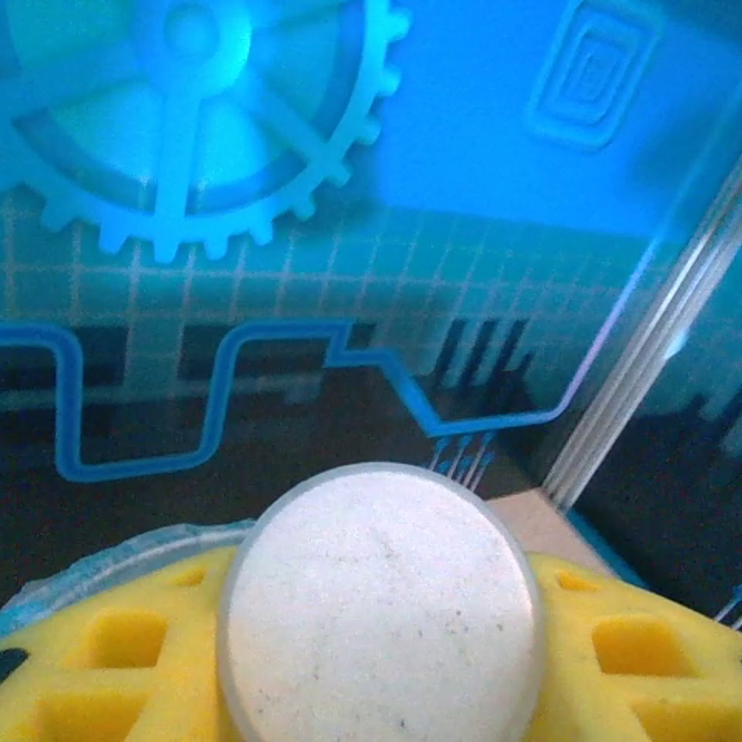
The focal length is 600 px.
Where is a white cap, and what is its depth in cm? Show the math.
Position in the image: (379, 609)
Opposite edges: (221, 602), (538, 602)
Size in the image = 538 − 221 = 317 px
Real size ≈ 3.7 cm
Depth = focal length × real size / size in the image = 600 × 3.7 / 317 = 7.0 cm
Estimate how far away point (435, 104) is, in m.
0.447
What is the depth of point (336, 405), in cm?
58.5
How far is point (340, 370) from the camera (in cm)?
56.2
